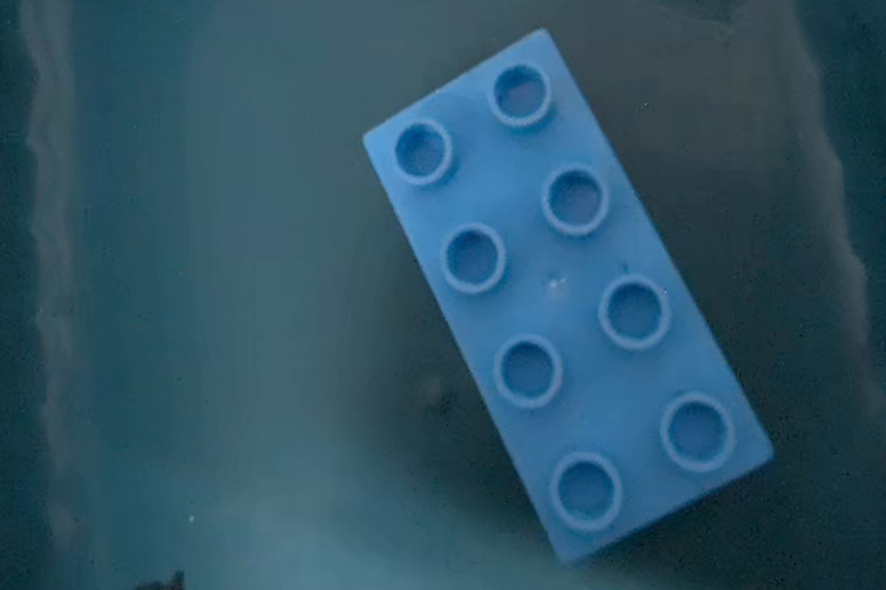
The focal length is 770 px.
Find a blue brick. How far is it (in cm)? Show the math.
Pixel: (609, 388)
Opposite edges: (460, 348), (661, 242)
Apparent size = √((661 − 460)² + (348 − 242)²) = 227 px
Physical size ≈ 3.1 cm
Distance = focal length × physical size / apparent size = 770 × 3.1 / 227 = 10.5 cm
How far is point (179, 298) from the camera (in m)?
0.139
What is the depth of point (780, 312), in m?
0.118
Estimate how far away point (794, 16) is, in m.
0.122
